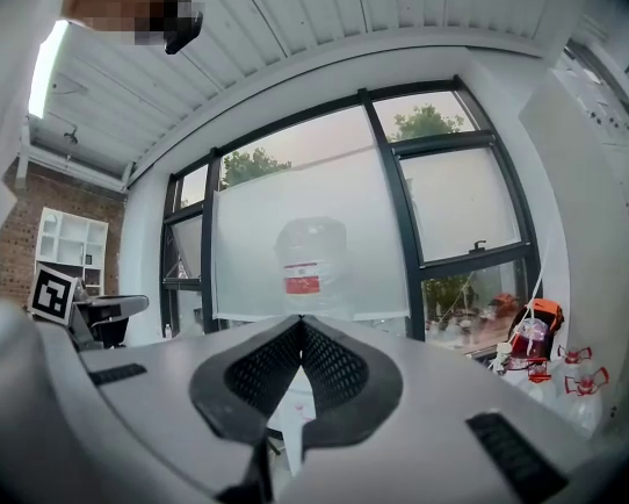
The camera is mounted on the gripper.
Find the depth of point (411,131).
roughly 42.9 inches
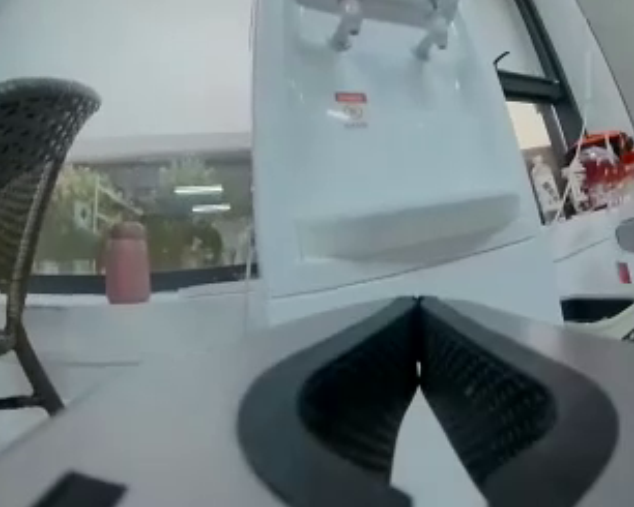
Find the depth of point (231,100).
roughly 36.1 inches
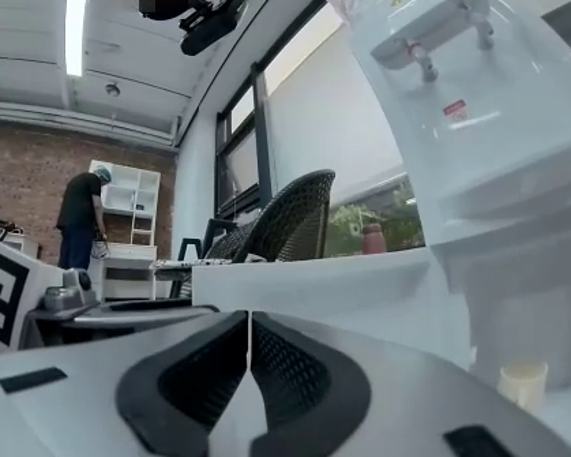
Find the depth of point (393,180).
roughly 37.2 inches
